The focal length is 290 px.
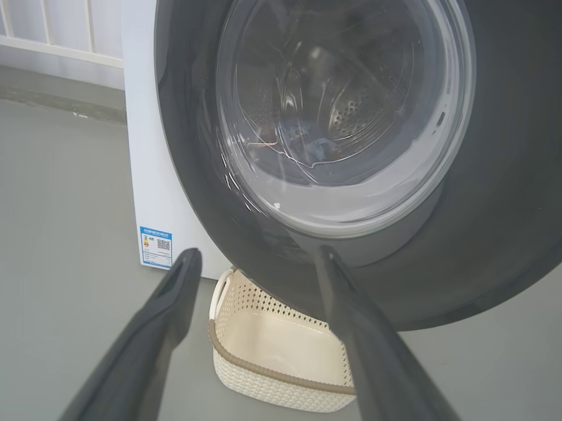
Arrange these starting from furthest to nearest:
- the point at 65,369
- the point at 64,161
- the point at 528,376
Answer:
the point at 64,161 → the point at 528,376 → the point at 65,369

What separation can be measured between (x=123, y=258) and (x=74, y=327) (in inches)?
7.08

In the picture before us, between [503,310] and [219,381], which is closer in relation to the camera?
[219,381]

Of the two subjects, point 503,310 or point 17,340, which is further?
point 503,310

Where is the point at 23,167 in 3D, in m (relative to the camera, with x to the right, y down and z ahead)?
(-0.750, -0.125, 0.772)

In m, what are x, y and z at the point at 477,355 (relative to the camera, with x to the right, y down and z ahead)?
(0.443, 0.326, 0.656)

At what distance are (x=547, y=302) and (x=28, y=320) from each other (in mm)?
1323

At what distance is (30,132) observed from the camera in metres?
0.882

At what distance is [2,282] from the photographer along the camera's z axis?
0.523 m

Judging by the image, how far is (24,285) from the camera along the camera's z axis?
532 mm

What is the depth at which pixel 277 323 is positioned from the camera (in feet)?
2.021

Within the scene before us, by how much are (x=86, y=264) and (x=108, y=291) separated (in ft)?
0.313

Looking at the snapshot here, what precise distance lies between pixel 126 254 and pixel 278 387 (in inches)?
18.28

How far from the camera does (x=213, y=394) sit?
0.467 metres

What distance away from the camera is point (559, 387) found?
24.75 inches

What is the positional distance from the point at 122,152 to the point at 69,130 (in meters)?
0.228

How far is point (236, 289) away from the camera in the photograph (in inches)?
21.81

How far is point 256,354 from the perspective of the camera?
550 millimetres

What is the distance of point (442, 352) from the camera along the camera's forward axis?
0.639m

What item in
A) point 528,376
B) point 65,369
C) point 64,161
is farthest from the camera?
point 64,161

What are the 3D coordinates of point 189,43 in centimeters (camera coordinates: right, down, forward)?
(-11.7, -21.6, 35.5)

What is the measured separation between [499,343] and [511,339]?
0.050 meters

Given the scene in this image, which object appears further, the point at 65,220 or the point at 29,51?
the point at 29,51
